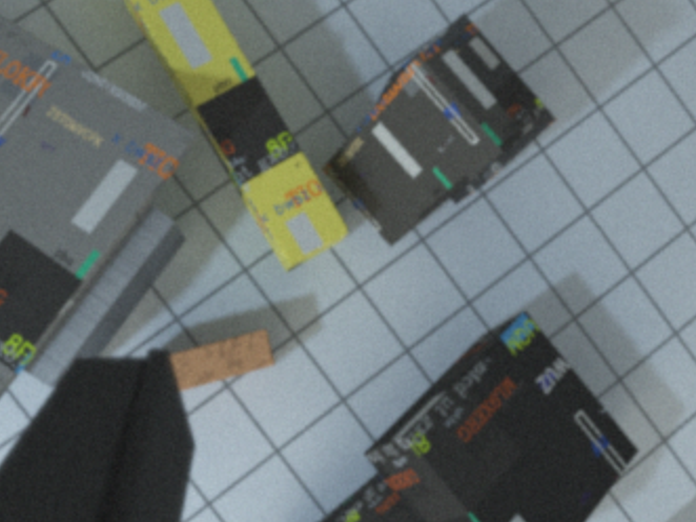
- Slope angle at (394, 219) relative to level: 68 deg
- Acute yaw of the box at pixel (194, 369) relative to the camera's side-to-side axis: 15 deg
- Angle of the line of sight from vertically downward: 7 deg
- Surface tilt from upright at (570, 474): 64 deg
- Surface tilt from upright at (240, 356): 90 deg
